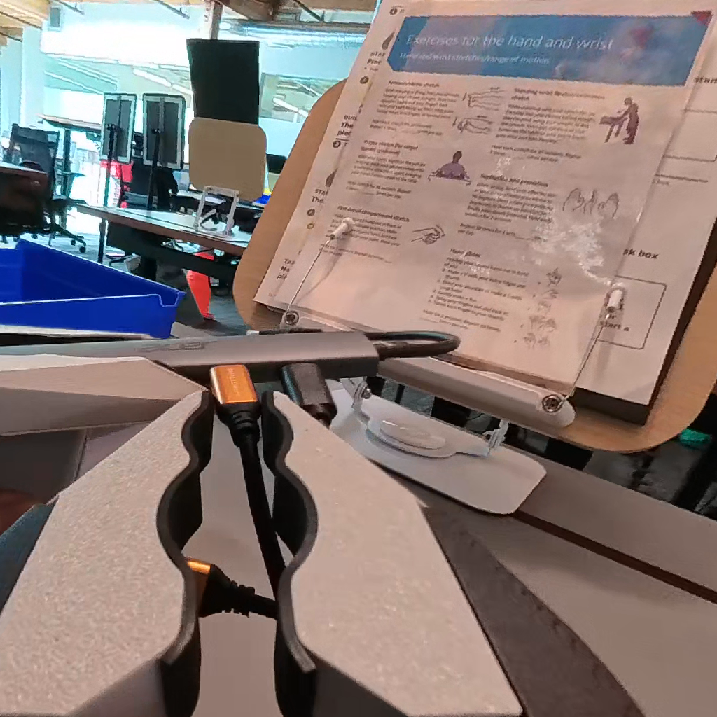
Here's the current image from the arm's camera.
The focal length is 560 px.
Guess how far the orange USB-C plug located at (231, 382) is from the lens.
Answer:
About 5.9 inches.
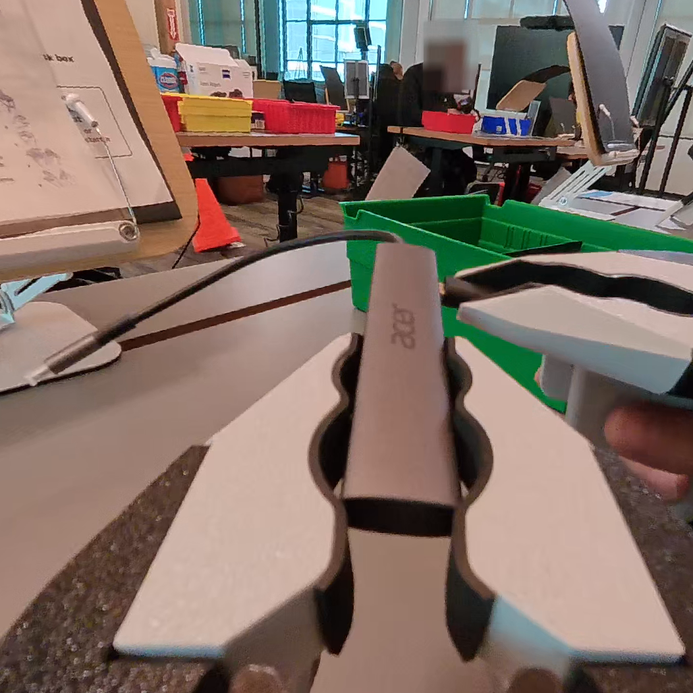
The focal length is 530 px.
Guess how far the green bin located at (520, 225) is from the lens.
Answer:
About 23.5 inches.
